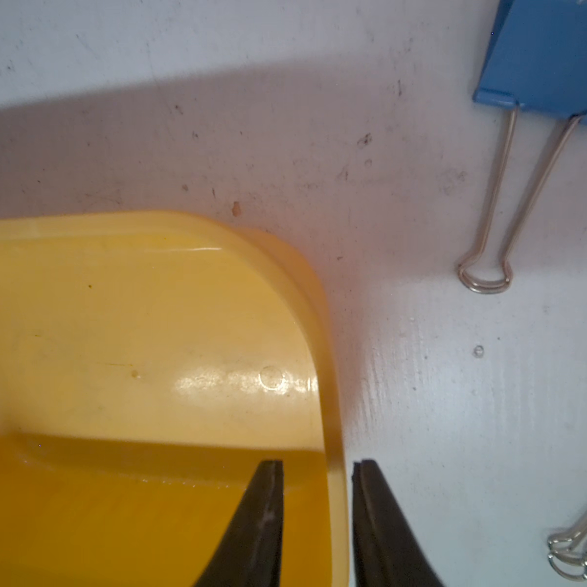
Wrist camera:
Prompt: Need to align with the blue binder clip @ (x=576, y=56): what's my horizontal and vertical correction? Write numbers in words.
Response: Right: three inches, up: four inches

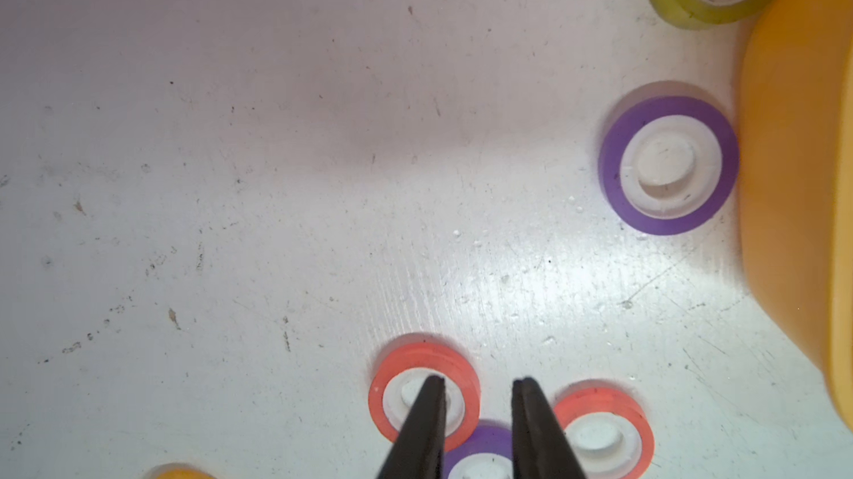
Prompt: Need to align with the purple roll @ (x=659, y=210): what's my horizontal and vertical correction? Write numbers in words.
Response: Right: three inches, up: zero inches

